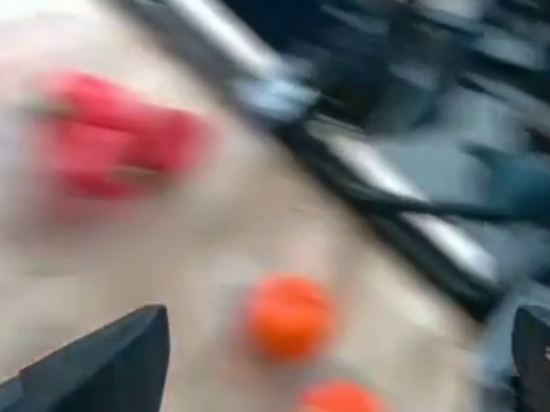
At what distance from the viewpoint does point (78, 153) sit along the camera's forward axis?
1.376 ft

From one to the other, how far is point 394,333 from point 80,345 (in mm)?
581

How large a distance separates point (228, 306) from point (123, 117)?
0.190 m

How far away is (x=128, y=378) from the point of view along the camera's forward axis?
0.279 feet

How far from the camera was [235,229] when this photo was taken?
1.886 ft

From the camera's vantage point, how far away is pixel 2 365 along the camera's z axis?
0.357m

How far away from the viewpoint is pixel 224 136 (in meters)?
0.668

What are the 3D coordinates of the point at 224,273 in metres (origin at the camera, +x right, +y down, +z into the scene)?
(-0.048, 0.066, 0.527)

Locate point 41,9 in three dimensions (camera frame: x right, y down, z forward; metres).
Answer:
(-0.251, -0.211, 0.613)

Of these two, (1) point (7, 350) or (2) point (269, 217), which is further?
(2) point (269, 217)

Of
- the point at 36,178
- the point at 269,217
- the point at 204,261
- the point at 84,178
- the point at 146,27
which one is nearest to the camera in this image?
the point at 84,178

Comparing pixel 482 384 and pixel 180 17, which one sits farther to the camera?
pixel 180 17

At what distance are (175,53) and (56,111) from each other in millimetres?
297

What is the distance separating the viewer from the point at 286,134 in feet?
2.375

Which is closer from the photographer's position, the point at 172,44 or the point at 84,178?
the point at 84,178

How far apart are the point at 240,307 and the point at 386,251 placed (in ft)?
0.918

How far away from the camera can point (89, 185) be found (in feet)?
1.368

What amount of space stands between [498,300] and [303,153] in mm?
325

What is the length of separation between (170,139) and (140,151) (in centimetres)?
3.2

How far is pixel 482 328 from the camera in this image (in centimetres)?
72.3

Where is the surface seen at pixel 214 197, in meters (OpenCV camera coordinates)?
(-0.063, -0.008, 0.588)

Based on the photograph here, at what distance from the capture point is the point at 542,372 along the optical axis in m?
0.093

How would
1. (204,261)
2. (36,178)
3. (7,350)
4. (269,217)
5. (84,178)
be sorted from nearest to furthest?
(7,350) < (84,178) < (36,178) < (204,261) < (269,217)
